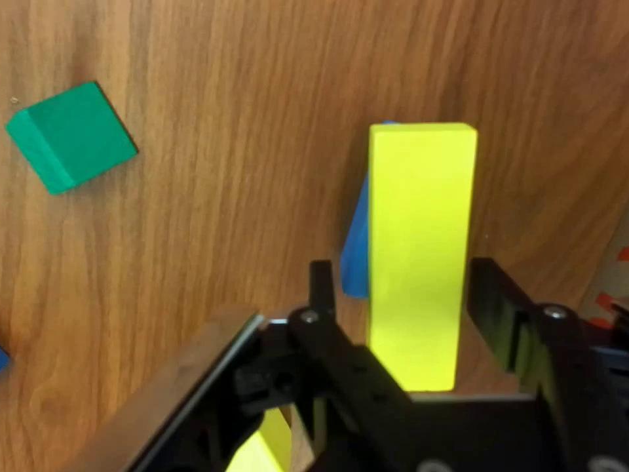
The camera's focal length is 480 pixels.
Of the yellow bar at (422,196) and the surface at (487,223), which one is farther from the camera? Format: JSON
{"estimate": "surface at (487,223)"}
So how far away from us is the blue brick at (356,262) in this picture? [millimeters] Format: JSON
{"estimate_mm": 181}
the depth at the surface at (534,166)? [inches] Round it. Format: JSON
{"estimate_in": 7}
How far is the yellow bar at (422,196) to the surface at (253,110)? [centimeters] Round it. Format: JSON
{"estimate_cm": 7}
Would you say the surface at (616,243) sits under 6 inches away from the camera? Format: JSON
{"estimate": false}
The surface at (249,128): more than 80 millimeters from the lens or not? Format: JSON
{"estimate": true}
